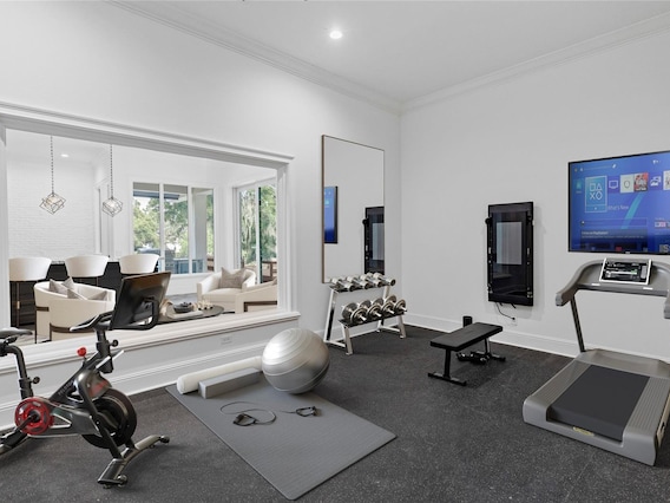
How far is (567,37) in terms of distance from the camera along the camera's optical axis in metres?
3.67

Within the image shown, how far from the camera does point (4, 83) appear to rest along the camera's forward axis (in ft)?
8.07

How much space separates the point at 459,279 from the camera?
4819 mm

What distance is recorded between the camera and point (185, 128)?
3280mm

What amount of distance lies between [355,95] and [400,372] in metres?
3.34

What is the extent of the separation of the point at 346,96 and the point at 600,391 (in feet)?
12.8

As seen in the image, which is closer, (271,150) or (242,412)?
(242,412)

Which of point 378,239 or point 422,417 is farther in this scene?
point 378,239

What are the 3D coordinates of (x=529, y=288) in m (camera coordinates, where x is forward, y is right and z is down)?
(4.20, 2.14, 0.41)

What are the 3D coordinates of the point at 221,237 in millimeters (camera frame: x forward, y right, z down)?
(8833, -2680, -319)

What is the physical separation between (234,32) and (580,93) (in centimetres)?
347

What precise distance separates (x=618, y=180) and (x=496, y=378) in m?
2.21

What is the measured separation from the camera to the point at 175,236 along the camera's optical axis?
27.8 ft

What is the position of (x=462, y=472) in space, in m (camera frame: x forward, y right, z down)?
(2.02, 0.68, 1.18)

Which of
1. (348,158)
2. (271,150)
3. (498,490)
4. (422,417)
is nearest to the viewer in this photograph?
(498,490)

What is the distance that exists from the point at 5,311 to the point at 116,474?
146 cm

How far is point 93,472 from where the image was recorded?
201cm

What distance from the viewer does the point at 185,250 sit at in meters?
8.63

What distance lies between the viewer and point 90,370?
2004mm

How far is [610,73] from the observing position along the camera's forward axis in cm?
367

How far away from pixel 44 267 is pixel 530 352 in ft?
21.1

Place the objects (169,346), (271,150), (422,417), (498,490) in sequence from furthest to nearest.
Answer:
(271,150)
(169,346)
(422,417)
(498,490)
